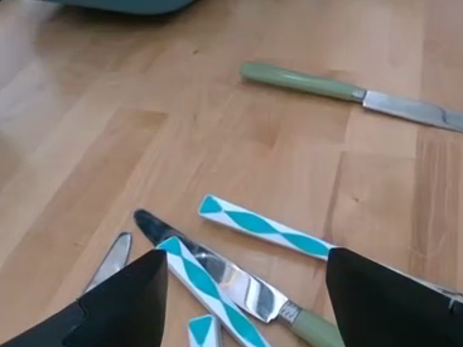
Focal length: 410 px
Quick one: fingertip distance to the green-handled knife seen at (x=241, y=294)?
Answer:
12 centimeters, roughly.
